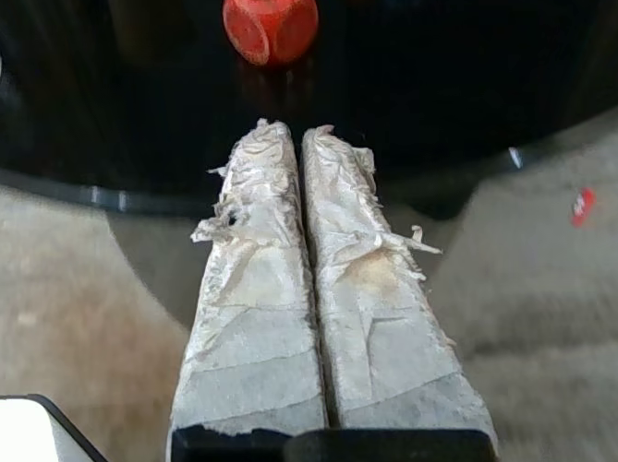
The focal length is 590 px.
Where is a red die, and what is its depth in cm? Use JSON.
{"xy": [268, 10], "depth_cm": 39.1}
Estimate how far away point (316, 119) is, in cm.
39.0
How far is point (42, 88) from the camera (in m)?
0.442
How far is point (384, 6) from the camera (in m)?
0.453
